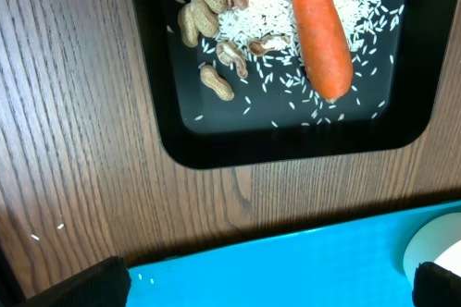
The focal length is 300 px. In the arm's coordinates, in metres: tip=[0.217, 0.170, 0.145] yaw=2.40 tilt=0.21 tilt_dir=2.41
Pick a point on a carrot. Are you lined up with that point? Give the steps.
Carrot: at (323, 41)
Spot straight below the gripper: (229, 126)
Offset right in the image ≈ 0.058 m
Offset up in the image ≈ 0.061 m
Image right, in the arm's axes = (cos(yaw), sin(yaw)) = (cos(2.40), sin(2.40)) = (-0.737, 0.675)
Image up, in the arm's axes = (-sin(yaw), cos(yaw)) = (-0.675, -0.737)
Move = offset right * image right + offset up * image up = 0.058 * (-0.737, 0.675) + 0.061 * (-0.675, -0.737) = (-0.084, -0.006) m
Target = tip + move = (0.217, 0.170) + (-0.084, -0.006) = (0.133, 0.164) m
Length of the move = sqrt((-0.084)^2 + (-0.006)^2) = 0.084 m
Lined up (within 0.02 m)? 0.084 >= 0.02, so no
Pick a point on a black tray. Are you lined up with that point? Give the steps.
Black tray: at (232, 139)
Spot straight below the gripper: (229, 126)
Offset right in the image ≈ 0.001 m
Offset up in the image ≈ -0.010 m
Image right, in the arm's axes = (cos(yaw), sin(yaw)) = (cos(2.40), sin(2.40)) = (-0.737, 0.675)
Image up, in the arm's axes = (-sin(yaw), cos(yaw)) = (-0.675, -0.737)
Move = offset right * image right + offset up * image up = 0.001 * (-0.737, 0.675) + (-0.010) * (-0.675, -0.737) = (0.006, 0.008) m
Target = tip + move = (0.217, 0.170) + (0.006, 0.008) = (0.223, 0.178) m
Length of the move = sqrt(0.006^2 + 0.008^2) = 0.010 m
Lined up (within 0.02 m)? 0.010 < 0.02, so yes
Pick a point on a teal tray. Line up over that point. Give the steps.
Teal tray: at (315, 280)
Spot straight below the gripper: (229, 126)
Offset right in the image ≈ 0.082 m
Offset up in the image ≈ -0.178 m
Image right, in the arm's axes = (cos(yaw), sin(yaw)) = (cos(2.40), sin(2.40)) = (-0.737, 0.675)
Image up, in the arm's axes = (-sin(yaw), cos(yaw)) = (-0.675, -0.737)
Move = offset right * image right + offset up * image up = 0.082 * (-0.737, 0.675) + (-0.178) * (-0.675, -0.737) = (0.060, 0.187) m
Target = tip + move = (0.217, 0.170) + (0.060, 0.187) = (0.277, 0.357) m
Length of the move = sqrt(0.060^2 + 0.187^2) = 0.196 m
Lined up already (within 0.02 m)? 0.196 >= 0.02, so no
